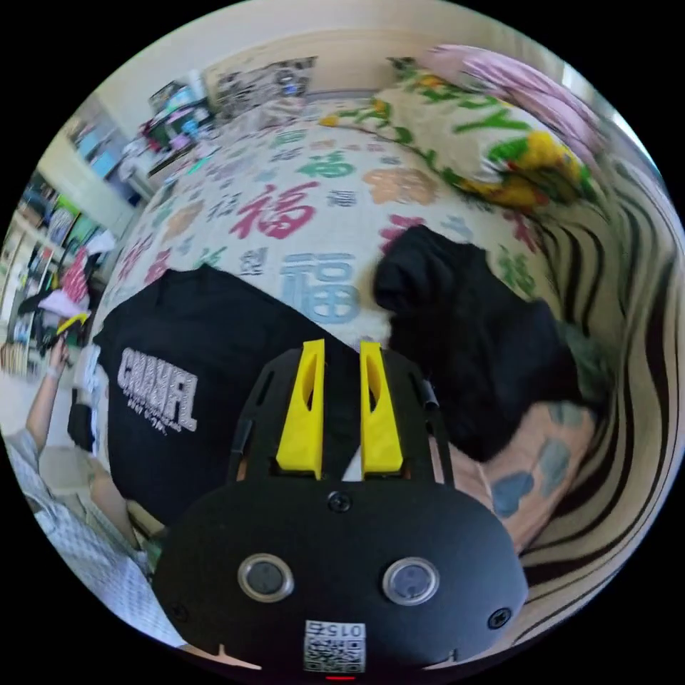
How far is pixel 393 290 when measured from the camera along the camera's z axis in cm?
26.7

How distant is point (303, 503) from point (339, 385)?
0.23 metres

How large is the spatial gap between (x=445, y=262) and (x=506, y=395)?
0.21m

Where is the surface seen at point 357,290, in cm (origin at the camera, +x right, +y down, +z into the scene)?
(2.1, -9.2, 30.6)

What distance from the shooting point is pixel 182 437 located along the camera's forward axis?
284 mm

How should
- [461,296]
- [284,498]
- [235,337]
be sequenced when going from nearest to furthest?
[284,498] → [461,296] → [235,337]

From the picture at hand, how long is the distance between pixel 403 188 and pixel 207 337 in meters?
0.52

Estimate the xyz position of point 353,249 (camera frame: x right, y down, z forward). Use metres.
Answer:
(0.017, -0.175, 0.324)

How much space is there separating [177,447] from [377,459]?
1.418 feet

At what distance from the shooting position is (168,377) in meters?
0.31

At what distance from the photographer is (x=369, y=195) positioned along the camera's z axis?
14.06 inches

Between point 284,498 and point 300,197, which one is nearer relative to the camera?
point 284,498

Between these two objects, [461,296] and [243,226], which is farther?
[243,226]

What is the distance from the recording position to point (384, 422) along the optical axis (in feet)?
0.23

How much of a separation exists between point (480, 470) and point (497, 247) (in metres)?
0.41

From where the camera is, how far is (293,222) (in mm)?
350

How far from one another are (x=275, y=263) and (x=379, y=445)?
0.35 metres

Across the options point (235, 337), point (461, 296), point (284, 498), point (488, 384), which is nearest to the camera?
point (284, 498)

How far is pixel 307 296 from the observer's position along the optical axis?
31.0cm

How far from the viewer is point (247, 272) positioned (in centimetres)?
33.3

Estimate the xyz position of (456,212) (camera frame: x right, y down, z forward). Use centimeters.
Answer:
(24.5, -29.7, 33.5)

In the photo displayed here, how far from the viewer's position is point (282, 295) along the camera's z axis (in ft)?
1.03

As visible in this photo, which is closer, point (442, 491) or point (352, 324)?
point (442, 491)
